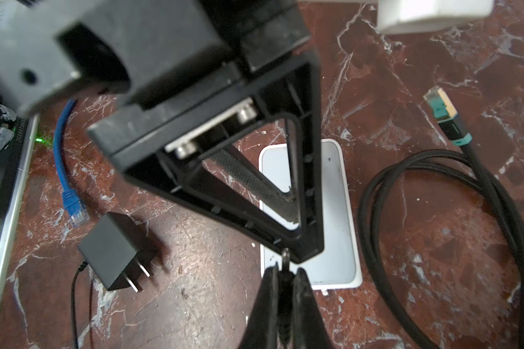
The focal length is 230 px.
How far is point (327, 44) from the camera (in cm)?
25.9
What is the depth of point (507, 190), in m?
0.18
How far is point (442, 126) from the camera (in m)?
0.17
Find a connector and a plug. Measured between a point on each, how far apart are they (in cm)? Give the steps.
Connector: at (445, 112), depth ≈ 16.7 cm
Plug: at (117, 249), depth ≈ 18.4 cm
Offset across the image ≈ 27.1 cm
Depth offset = 18.4 − 16.7 = 1.7 cm
Total distance = √(offset across the image² + depth offset²) = √(27.1² + 1.7²) = 27.2 cm
